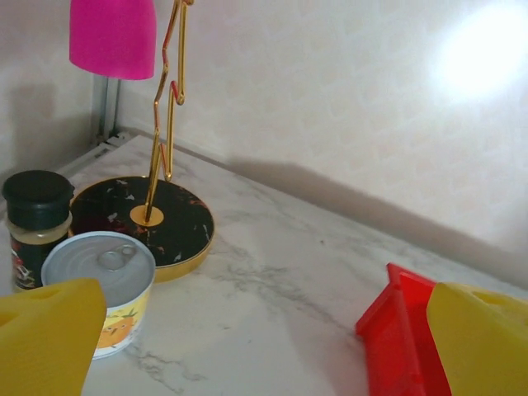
Q: For the dark-lidded jar at (35,219) to end up at the black-and-gold disc stand at (177,223), does it shift right or left? Return JSON.
A: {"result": "right"}
Q: in terms of distance from the camera, is the black-and-gold disc stand at (177,223) farther or closer than the dark-lidded jar at (35,219)? Return JSON.
A: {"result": "farther"}
